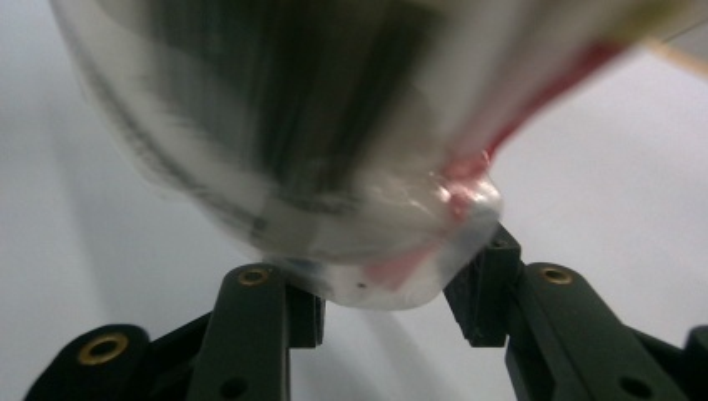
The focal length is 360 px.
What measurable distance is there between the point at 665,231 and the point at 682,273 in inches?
0.91

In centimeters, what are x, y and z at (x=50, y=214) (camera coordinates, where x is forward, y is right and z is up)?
(14.5, -12.2, -0.6)

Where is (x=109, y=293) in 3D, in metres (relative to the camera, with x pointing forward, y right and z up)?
(0.128, -0.086, -0.033)

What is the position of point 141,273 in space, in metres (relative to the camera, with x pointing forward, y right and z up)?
(0.133, -0.078, -0.027)

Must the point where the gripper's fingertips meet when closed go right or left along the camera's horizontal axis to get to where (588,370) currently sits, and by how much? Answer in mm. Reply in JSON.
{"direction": "right", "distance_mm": 22}

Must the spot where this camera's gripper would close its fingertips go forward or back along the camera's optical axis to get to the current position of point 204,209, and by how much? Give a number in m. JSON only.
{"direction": "forward", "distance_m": 0.041}

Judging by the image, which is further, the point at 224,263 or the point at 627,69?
the point at 627,69

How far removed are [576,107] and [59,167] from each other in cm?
28.6

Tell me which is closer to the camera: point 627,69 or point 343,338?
point 343,338

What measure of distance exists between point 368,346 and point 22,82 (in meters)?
0.223

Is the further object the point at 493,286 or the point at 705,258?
the point at 705,258

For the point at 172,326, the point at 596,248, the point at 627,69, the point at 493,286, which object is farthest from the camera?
the point at 627,69

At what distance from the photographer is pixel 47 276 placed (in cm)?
12.9

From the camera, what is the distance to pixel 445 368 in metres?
0.122

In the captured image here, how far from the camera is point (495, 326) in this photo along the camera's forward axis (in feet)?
0.254

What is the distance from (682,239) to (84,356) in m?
0.225

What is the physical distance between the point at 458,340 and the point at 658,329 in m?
0.080

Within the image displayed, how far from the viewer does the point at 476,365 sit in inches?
4.87

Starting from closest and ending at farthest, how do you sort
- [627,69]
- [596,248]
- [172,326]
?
[172,326]
[596,248]
[627,69]

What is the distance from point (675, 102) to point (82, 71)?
1.230 ft

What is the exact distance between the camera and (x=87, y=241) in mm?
139

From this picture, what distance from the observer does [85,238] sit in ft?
0.459

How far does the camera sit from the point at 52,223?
0.467 ft

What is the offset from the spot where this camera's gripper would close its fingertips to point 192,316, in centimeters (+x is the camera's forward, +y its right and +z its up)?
(1.3, -6.4, -3.4)

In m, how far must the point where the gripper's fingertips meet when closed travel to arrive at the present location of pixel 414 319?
0.044

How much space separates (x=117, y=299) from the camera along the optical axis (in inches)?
4.97

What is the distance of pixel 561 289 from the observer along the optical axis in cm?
6.5
